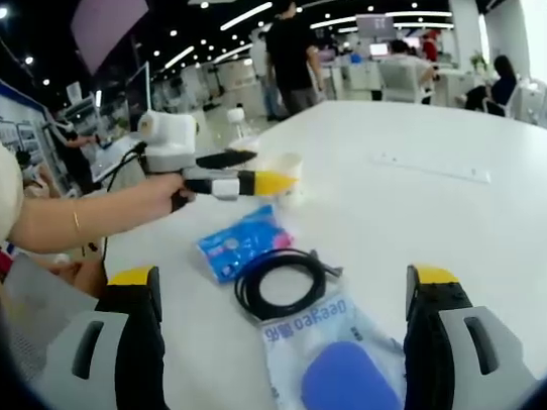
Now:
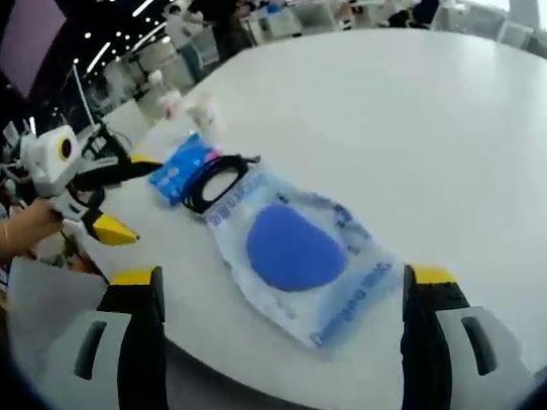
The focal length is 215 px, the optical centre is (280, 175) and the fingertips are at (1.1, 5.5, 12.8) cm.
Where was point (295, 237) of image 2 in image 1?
[359, 386]
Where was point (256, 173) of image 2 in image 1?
[336, 297]
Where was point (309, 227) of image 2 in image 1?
[376, 376]
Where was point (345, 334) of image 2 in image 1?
out of view
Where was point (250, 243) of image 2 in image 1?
[308, 379]
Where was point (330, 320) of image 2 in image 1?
out of view
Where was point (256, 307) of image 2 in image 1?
out of view
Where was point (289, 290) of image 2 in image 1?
out of view
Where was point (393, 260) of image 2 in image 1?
out of view
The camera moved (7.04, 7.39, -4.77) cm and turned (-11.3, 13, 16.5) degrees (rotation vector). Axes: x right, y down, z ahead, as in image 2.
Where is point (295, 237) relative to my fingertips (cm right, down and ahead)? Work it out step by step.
Match in image 1: (359, 386)
Lens distortion: too large to triangulate
Estimated depth ≈ 20.4 cm
Right of the camera ≈ 1.4 cm
Down from the camera ≈ 6.1 cm
From the fingertips = (right, down, depth) − fingertips = (1.4, 6.1, 20.4) − (1.1, 5.5, 12.8) = (0.3, 0.6, 7.6) cm
Between the fingers? no
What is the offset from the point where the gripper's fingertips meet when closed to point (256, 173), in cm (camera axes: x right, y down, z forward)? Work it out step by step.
Match in image 1: (336, 297)
Lens distortion: too large to triangulate
Estimated depth ≈ 26.9 cm
Right of the camera = (x − centre x) × depth / focal length = (256 − 280) × 26.9 / 215 = -3.0 cm
Down from the camera = (y − centre y) × depth / focal length = (173 − 175) × 26.9 / 215 = -0.3 cm
From the fingertips = (right, down, depth) − fingertips = (-3.0, -0.3, 26.9) − (1.1, 5.5, 12.8) = (-4.1, -5.8, 14.1) cm
Between the fingers? no
